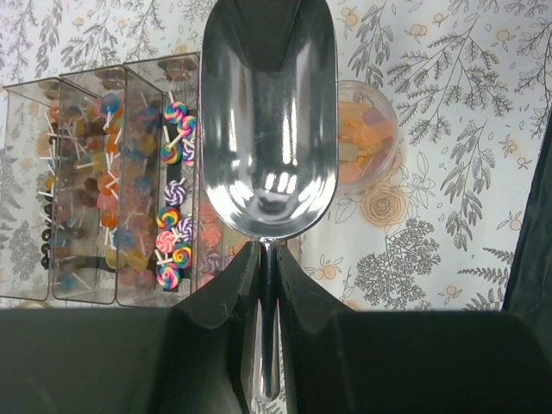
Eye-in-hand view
**Question:** How much distance separates the camera from the spot at pixel (269,147)? Tell me briefly.
**Answer:** 142 mm.

**Question:** How much distance separates the camera from the spot at pixel (551,269)? Tell me briefly.
**Answer:** 262 mm.

**Question:** How much distance separates the camera from the spot at pixel (385,72)? Tell me briefly.
**Answer:** 309 mm.

**Question:** How much distance separates the camera from the spot at pixel (454,153)? Tell me briefly.
**Answer:** 287 mm.

